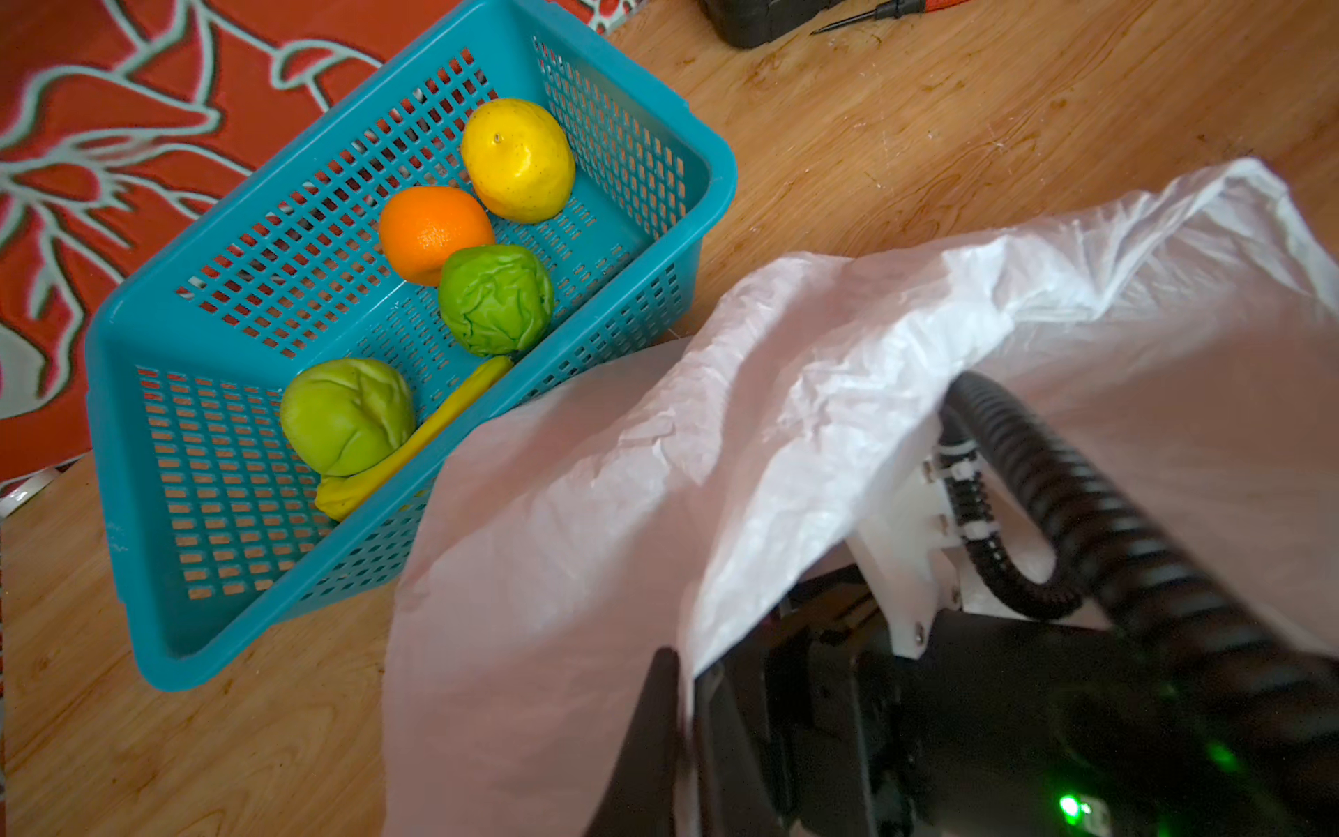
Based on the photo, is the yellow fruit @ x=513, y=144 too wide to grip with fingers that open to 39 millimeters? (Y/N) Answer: Y
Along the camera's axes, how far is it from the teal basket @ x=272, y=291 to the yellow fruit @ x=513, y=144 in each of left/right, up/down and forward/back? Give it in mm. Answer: 190 to the right / 86 up / 31 back
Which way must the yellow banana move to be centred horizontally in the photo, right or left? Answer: right
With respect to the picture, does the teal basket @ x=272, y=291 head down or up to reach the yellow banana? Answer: down
